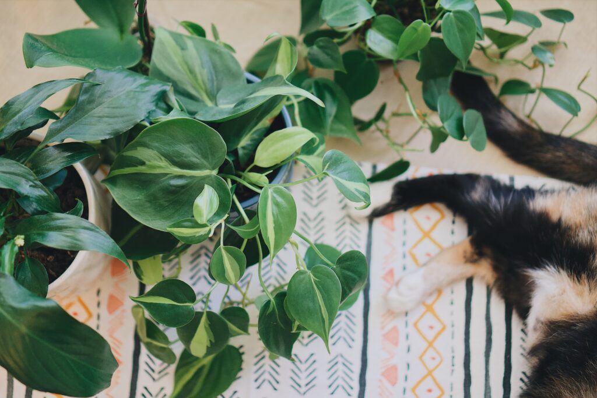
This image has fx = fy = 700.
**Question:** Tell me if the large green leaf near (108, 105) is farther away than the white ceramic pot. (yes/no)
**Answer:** No.

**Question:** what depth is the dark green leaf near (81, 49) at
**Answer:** 688 millimetres.

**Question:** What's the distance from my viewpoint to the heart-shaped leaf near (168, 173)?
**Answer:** 607 millimetres.

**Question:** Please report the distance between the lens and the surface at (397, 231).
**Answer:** 894 millimetres.

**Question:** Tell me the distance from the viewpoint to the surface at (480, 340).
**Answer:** 852 millimetres.

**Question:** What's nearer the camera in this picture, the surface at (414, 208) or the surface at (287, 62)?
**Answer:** The surface at (287, 62).

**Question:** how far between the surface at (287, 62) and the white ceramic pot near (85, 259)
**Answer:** 286 millimetres.

